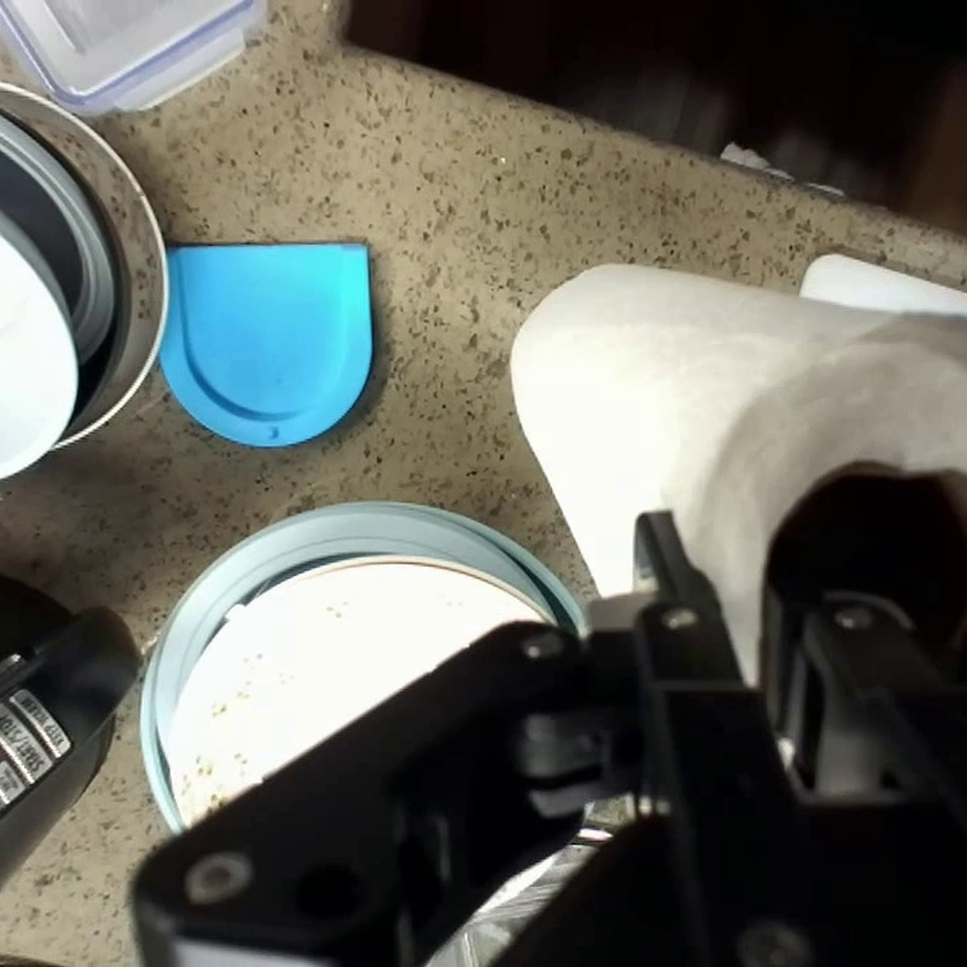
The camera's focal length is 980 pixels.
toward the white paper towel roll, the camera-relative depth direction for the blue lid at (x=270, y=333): closer
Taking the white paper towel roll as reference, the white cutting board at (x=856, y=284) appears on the right side in the photo.
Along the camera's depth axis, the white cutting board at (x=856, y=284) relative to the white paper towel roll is farther.
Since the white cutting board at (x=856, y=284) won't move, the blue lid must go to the right in the image to meet it.
